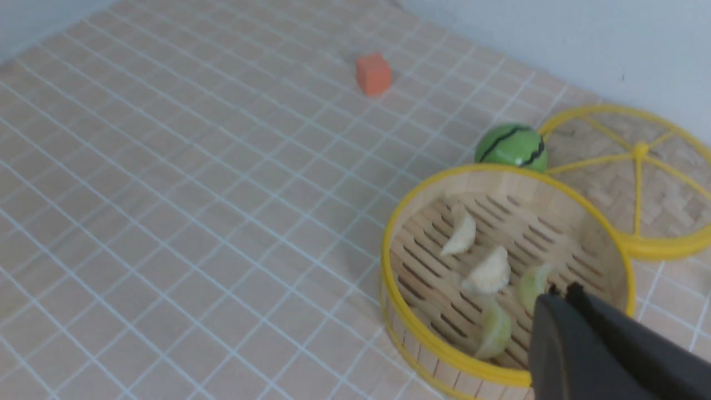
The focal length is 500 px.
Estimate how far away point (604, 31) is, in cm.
63.2
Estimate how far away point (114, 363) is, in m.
0.459
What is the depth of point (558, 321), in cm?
9.5
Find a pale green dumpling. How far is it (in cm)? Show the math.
Position in the image: (497, 321)
Endpoints: (483, 328), (511, 335)
Size in pixels = sqrt((511 - 483)^2 + (335 - 328)^2) = 29 px
Real size: about 2.3 cm
Depth = focal length * real size / size in pixels = 500 * 2.3 / 29 = 39.7 cm
